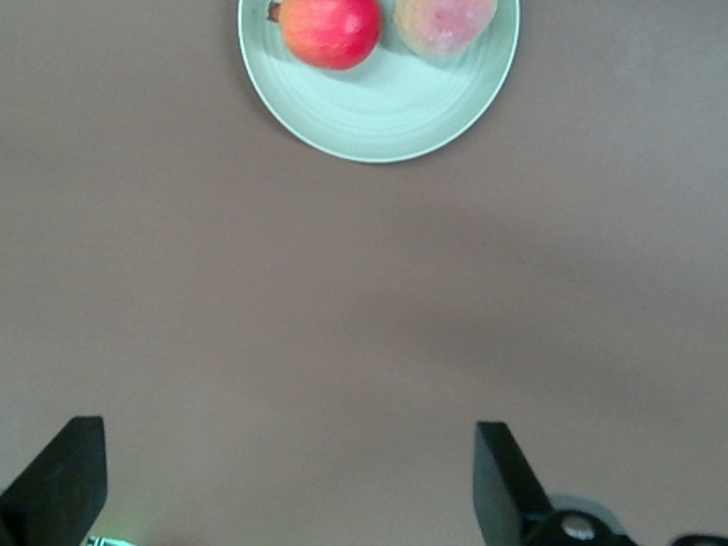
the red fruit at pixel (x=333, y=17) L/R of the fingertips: right
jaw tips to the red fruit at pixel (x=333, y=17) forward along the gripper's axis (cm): 30.3
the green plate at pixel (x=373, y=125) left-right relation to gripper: right
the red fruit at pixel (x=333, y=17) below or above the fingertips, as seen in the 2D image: above
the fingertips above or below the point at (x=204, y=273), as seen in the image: below
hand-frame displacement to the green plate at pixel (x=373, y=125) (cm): right: 4.7 / up: 8.5 / forward: 39.1
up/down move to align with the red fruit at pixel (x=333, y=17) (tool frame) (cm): up: 16.1
